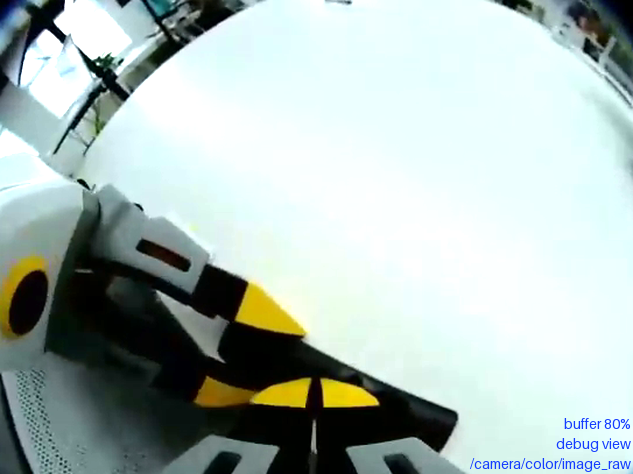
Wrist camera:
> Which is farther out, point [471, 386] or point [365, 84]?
Point [365, 84]
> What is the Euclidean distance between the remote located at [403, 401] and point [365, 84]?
Roughly 27.5 centimetres
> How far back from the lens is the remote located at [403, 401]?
Roughly 10.3 centimetres
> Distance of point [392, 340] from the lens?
Roughly 13.1 centimetres
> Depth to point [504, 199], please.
Roughly 14.6 centimetres
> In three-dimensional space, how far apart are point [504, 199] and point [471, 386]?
Roughly 13.4 centimetres
